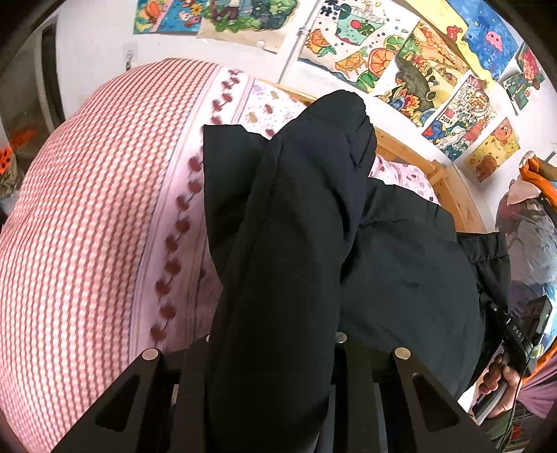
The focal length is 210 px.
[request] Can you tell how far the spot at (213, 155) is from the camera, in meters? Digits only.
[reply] 0.167
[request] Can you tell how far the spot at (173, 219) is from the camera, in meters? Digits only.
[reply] 0.207
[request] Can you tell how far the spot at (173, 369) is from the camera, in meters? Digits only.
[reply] 0.063
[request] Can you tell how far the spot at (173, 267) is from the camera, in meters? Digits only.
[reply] 0.200
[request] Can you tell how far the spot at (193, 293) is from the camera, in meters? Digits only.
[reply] 0.206
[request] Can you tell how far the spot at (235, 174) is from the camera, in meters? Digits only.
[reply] 0.164
